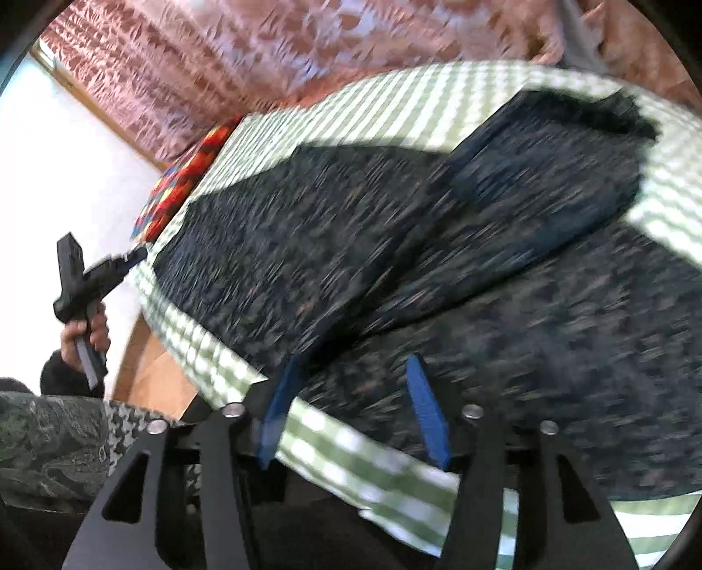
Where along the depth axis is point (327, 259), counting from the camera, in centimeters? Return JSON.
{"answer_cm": 20.1}
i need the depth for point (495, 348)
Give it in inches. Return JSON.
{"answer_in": 4.6}
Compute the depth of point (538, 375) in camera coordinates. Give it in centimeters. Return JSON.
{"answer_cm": 10.1}
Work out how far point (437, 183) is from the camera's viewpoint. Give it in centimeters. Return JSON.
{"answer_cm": 17.3}
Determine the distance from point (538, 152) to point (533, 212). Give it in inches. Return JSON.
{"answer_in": 2.4}
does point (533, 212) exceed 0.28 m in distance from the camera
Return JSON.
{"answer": false}
